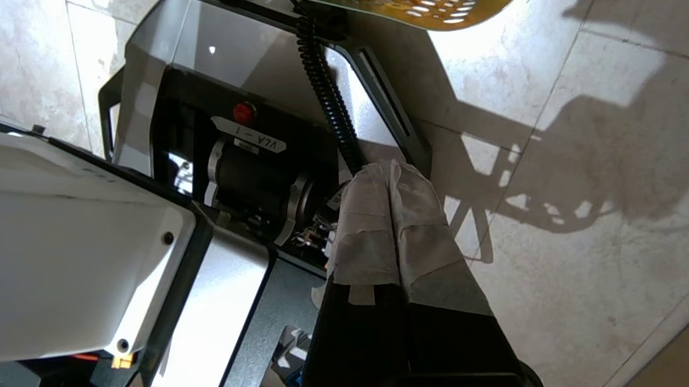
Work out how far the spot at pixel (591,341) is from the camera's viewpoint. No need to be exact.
Roughly 75 centimeters.
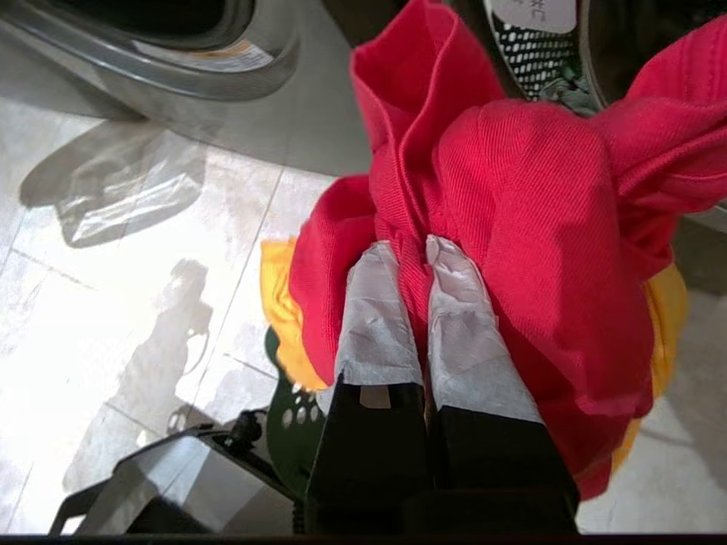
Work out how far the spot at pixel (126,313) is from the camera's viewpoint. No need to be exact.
Roughly 104 centimeters.
